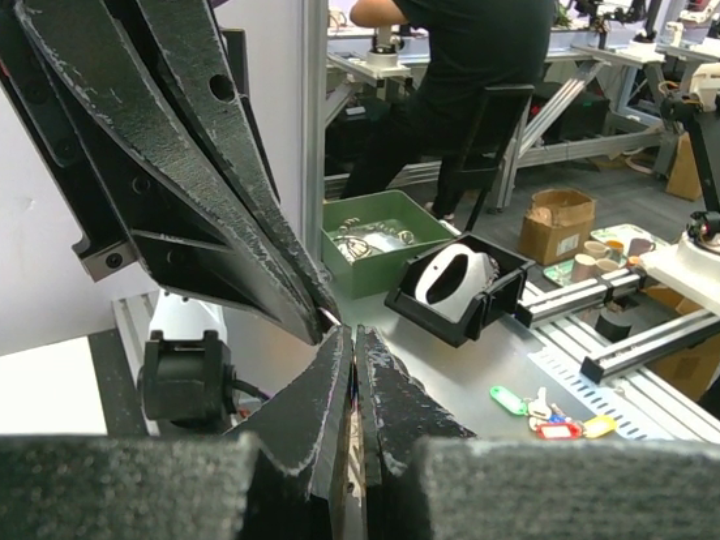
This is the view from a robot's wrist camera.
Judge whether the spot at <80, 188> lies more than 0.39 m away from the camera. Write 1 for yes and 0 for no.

0

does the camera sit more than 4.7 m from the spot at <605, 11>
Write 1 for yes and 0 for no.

0

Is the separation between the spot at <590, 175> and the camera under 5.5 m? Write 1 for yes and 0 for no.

1

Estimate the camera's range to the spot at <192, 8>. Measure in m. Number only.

0.18

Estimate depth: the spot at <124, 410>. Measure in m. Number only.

0.63

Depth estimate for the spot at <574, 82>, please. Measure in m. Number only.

3.05

